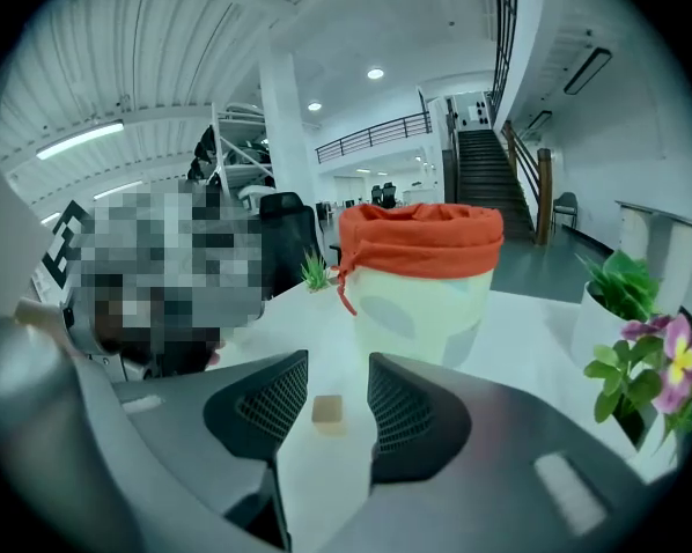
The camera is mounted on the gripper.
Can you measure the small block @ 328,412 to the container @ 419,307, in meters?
0.133
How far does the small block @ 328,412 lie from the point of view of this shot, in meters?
0.147
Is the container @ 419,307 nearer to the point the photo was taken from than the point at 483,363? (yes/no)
yes
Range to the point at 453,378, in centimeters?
6.7
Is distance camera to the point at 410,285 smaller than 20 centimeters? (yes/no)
yes
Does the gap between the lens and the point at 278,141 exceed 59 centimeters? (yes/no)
yes
